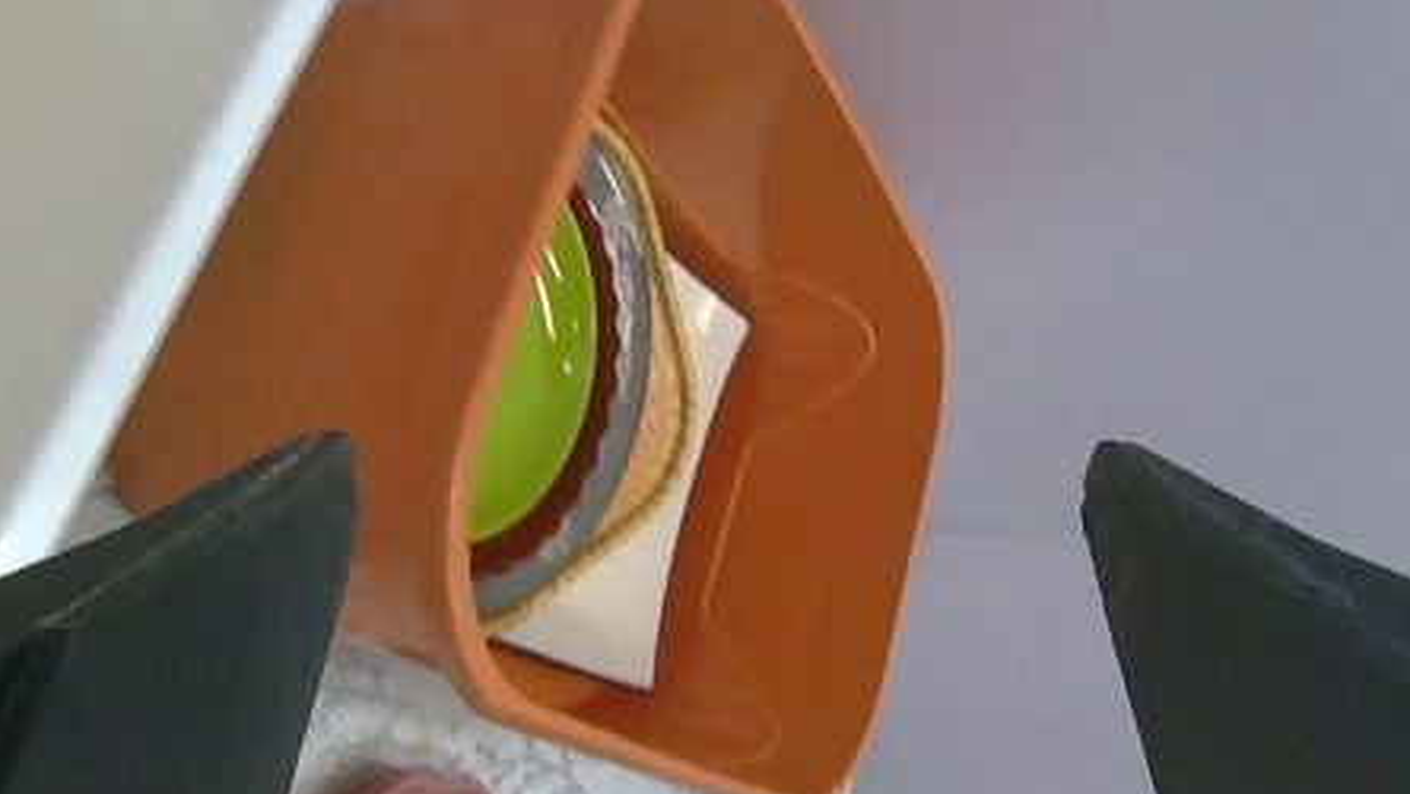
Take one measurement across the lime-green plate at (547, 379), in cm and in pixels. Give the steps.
Actual span ≈ 11.7 cm
Edge pixels: (499, 533), (587, 260)
Apparent span = √((587 - 499)² + (533 - 260)²) = 287 px
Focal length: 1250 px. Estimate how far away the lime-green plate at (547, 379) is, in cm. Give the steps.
Depth = focal length · actual span / apparent span = 1250 · 11.7 / 287 = 51.0 cm
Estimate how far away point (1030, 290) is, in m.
0.699
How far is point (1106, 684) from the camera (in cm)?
97.5
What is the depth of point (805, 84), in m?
0.514
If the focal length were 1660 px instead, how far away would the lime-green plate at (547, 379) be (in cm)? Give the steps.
Depth = focal length · actual span / apparent span = 1660 · 11.7 / 287 = 67.7 cm
